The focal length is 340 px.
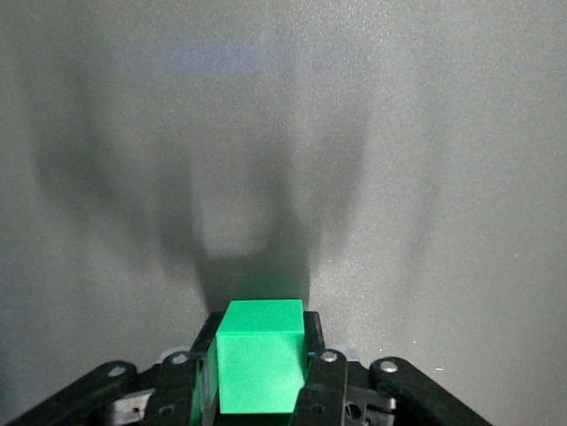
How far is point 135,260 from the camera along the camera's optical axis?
0.536 ft

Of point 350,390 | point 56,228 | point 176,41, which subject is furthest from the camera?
point 56,228

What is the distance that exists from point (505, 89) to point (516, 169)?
36mm

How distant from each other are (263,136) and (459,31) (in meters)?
0.090

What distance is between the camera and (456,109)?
0.147 metres

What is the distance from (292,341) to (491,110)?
12.8 centimetres

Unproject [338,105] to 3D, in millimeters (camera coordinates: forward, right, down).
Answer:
(145, 22, -47)

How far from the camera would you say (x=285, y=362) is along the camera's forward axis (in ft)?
0.423

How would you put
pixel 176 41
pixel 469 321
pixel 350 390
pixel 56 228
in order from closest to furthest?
1. pixel 350 390
2. pixel 176 41
3. pixel 56 228
4. pixel 469 321

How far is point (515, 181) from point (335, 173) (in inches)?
3.32

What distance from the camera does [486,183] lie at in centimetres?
15.8

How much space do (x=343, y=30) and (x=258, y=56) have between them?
35mm

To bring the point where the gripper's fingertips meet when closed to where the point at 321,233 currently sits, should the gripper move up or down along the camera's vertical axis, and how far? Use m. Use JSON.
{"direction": "up", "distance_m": 0.054}

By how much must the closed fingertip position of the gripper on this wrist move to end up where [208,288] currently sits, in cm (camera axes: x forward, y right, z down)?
(0.5, -2.8, -2.7)

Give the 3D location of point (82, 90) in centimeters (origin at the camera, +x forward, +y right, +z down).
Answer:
(13.9, -8.3, -5.2)

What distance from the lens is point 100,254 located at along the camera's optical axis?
0.530 feet

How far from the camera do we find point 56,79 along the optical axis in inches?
5.42

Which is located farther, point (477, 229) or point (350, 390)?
point (477, 229)

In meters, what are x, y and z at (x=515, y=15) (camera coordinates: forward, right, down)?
(0.136, 0.091, -0.080)

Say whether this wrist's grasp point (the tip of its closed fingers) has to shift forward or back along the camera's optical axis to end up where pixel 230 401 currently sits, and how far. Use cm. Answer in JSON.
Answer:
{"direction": "back", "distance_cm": 3.4}

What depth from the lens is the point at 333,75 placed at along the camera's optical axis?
14.1 cm

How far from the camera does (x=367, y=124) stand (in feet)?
0.484

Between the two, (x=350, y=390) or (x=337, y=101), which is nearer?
(x=350, y=390)

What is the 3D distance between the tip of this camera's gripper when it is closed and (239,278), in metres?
0.035

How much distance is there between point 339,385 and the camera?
0.316ft

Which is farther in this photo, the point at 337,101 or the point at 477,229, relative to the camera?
the point at 477,229

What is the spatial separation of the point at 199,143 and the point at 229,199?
0.090 feet
